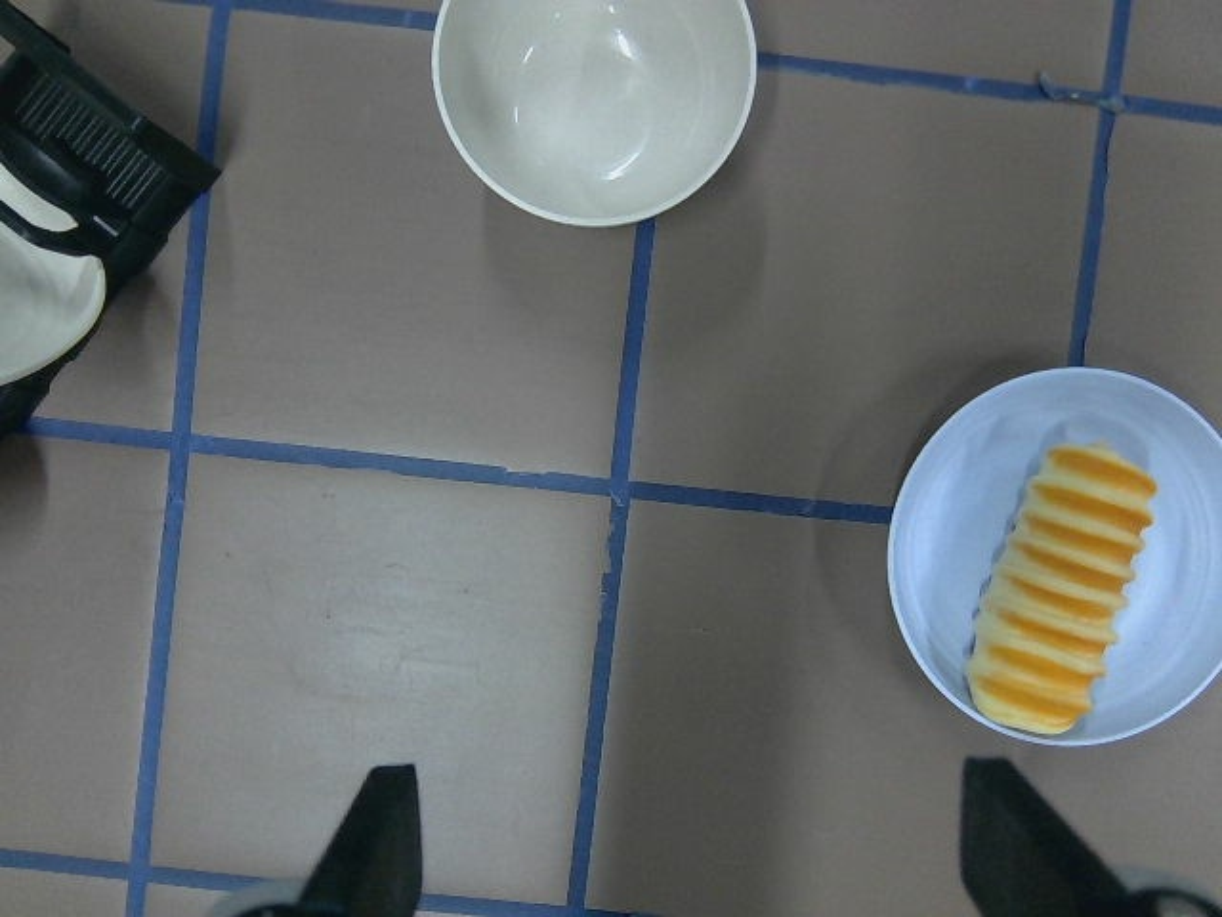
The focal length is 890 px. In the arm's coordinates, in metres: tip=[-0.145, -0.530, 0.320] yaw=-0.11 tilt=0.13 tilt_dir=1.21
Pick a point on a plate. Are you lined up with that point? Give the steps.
Plate: at (961, 495)
Spot straight below the gripper: (625, 575)
Error right in the picture: about 0.185 m
Error up in the picture: about 0.040 m
Picture right, in the arm's axes = (cos(yaw), sin(yaw)) = (cos(-0.11), sin(-0.11)) = (0.994, -0.110)
Picture up, in the arm's axes = (-sin(yaw), cos(yaw)) = (0.110, 0.994)
Move = error right * picture right + error up * picture up = 0.185 * (0.994, -0.110) + 0.040 * (0.110, 0.994) = (0.188, 0.019) m
Target = tip + move = (-0.145, -0.530) + (0.188, 0.019) = (0.043, -0.511) m
Length of the move = sqrt(0.188^2 + 0.019^2) = 0.189 m
Lined up (within 0.02 m)? 0.189 >= 0.02, so no
